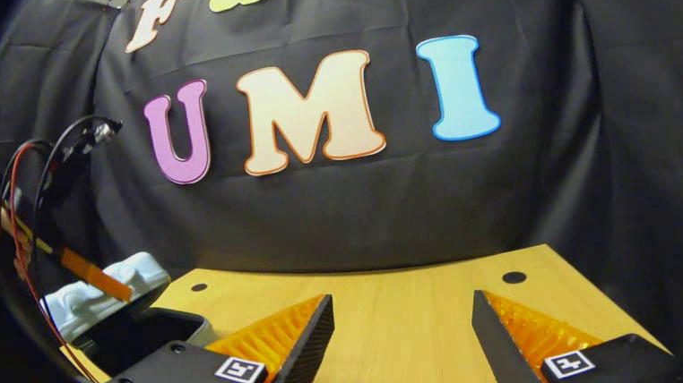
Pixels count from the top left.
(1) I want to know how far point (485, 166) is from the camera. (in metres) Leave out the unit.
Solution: 0.615
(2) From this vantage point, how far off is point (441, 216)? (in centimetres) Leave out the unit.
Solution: 67.2
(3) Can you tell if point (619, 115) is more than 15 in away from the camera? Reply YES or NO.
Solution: YES
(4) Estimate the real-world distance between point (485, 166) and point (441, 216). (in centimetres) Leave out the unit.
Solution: 17.5
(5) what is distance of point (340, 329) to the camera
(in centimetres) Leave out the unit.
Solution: 51.2
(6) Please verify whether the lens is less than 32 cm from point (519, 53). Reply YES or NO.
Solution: NO
